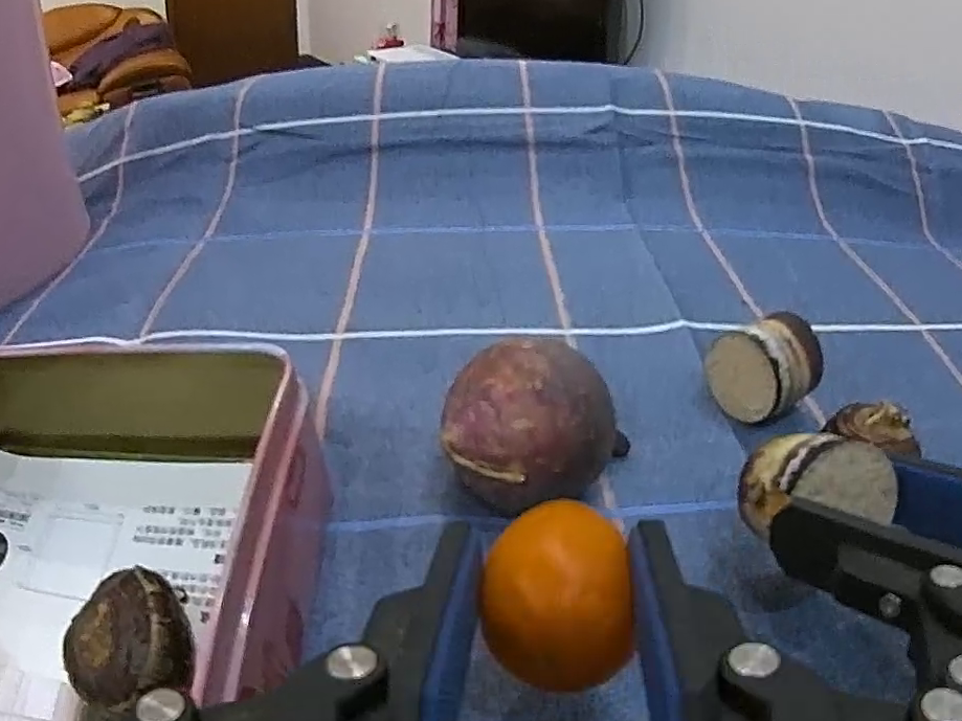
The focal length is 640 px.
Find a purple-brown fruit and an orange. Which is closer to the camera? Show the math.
Purple-brown fruit: pixel (528, 430), depth ~ 15.8 cm
Orange: pixel (557, 614), depth ~ 11.0 cm
Compare the depths: 11.0 < 15.8
Answer: orange
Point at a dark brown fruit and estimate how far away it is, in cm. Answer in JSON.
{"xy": [871, 421], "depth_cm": 19.3}
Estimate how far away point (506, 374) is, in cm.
16.5
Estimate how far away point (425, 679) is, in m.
0.078
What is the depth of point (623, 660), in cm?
11.6
